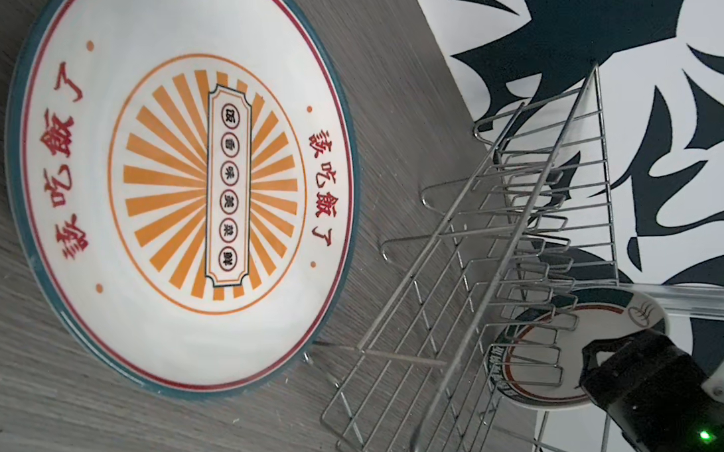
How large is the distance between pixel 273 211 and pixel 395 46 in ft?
0.649

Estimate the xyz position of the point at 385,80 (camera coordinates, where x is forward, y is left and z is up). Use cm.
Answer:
(37.4, -1.7, 11.0)

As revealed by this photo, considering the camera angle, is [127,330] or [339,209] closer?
[127,330]

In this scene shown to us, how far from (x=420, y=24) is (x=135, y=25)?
294mm

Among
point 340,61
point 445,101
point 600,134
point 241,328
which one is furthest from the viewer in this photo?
point 600,134

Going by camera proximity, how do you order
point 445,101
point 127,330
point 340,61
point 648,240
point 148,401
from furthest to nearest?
point 648,240 > point 445,101 > point 340,61 > point 148,401 > point 127,330

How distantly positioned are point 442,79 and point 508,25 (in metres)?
0.081

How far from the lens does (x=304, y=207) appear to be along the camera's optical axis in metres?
0.281

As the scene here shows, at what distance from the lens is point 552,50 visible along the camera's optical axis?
1.607 feet

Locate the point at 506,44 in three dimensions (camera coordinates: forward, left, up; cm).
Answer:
(49.1, -14.3, 17.3)

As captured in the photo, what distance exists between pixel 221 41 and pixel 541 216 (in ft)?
2.014

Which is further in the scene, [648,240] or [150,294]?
[648,240]

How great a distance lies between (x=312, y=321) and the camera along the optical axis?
0.866 feet

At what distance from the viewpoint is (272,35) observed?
0.818 feet

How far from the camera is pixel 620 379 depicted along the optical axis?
1.159ft

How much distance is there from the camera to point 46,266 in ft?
0.463

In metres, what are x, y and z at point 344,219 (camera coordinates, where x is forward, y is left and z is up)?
(0.295, 0.013, 0.004)

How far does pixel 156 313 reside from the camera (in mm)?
194

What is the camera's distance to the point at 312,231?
0.283 metres

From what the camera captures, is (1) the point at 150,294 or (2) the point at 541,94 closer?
(1) the point at 150,294

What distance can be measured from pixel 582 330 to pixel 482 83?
28.2cm

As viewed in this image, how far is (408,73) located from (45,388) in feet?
1.144

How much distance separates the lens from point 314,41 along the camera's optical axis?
26.8 centimetres
